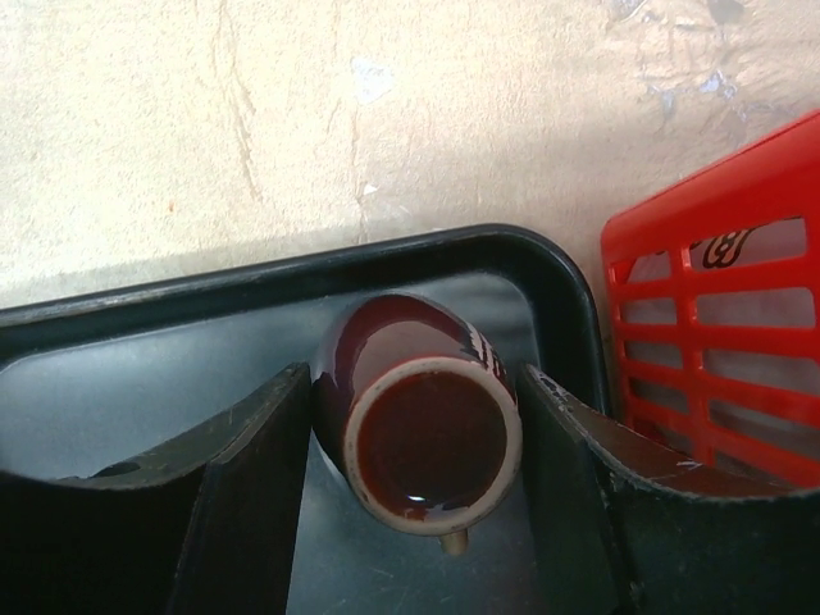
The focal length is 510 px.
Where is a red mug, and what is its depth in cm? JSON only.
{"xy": [417, 422], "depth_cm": 11.8}
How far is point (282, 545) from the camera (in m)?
0.11
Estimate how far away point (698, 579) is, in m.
0.06
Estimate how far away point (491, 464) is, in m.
0.12
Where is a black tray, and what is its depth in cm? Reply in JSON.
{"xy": [167, 352], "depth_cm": 18.6}
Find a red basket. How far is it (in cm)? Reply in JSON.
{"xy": [719, 385], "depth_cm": 13.4}
